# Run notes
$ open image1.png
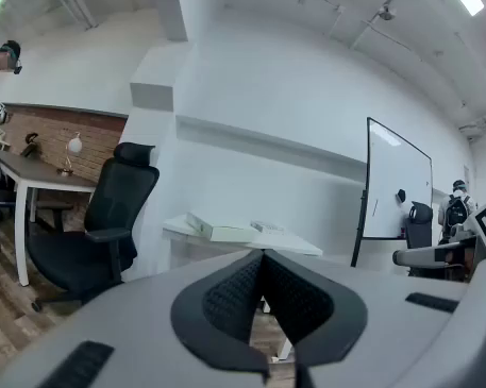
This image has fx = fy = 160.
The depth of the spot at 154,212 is 123cm.
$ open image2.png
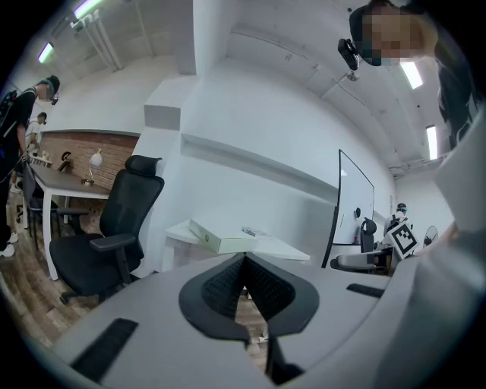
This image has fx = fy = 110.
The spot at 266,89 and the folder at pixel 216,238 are 182cm apart.
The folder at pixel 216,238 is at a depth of 41cm.
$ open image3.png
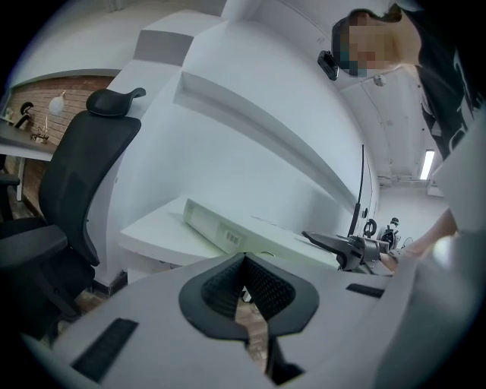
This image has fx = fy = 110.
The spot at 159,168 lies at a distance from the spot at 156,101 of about 38cm.
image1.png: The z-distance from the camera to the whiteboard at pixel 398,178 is 97cm.
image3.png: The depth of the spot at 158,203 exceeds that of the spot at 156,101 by 19cm.
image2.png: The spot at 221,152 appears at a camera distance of 115cm.
